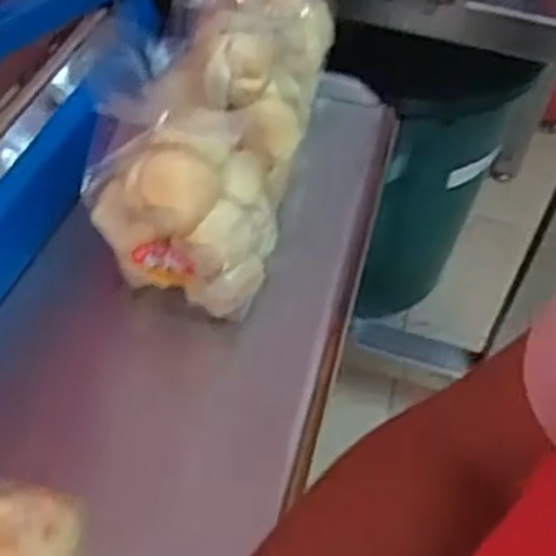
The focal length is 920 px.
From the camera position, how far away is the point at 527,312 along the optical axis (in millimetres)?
1161

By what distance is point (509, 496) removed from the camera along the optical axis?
398 millimetres

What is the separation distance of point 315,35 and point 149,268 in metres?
0.24

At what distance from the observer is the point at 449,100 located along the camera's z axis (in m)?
1.16

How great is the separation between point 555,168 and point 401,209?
0.62 metres

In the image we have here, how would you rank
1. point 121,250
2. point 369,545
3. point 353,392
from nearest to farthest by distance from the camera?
point 369,545 < point 121,250 < point 353,392

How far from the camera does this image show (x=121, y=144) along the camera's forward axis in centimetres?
54.4

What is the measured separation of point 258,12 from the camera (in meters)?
0.60

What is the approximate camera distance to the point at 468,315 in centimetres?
191.1

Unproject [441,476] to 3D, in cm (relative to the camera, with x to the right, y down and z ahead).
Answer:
(6.8, 8.3, 40.3)

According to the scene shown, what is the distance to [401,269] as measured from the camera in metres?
1.47

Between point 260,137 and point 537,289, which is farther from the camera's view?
point 537,289

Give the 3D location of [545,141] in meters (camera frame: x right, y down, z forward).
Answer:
(0.529, -0.275, 1.851)

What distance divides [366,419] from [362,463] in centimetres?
100.7

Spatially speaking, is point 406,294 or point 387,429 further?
point 406,294

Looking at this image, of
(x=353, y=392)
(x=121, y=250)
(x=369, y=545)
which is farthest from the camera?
(x=353, y=392)

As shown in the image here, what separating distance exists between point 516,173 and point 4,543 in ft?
5.02

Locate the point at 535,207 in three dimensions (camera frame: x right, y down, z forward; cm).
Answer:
(49.9, -14.0, 182.7)

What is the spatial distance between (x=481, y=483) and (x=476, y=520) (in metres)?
0.02

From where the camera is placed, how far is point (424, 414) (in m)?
0.41

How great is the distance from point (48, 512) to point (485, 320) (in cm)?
155.9

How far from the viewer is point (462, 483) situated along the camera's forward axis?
402 millimetres

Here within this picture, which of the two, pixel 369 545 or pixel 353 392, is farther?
pixel 353 392
